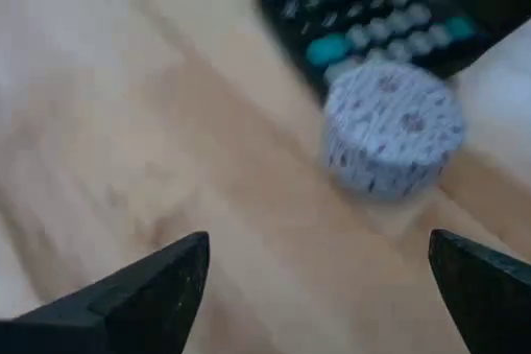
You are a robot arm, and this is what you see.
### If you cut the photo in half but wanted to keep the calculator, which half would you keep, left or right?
right

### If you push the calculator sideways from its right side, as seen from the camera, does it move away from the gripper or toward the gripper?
toward the gripper

